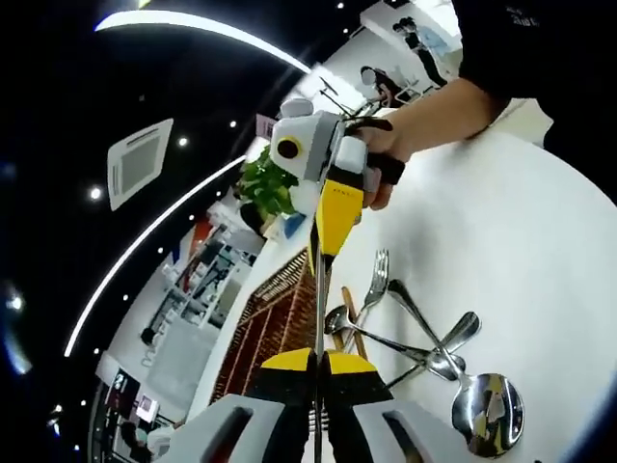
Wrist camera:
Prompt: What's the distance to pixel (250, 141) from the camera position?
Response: 177.0 in

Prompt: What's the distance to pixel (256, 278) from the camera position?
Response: 34.0 in

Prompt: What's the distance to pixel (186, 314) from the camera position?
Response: 135.2 in

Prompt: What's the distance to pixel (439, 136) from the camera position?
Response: 8.1 in

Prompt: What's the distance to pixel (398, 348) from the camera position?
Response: 5.8 in

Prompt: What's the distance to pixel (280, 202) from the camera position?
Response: 26.8 in

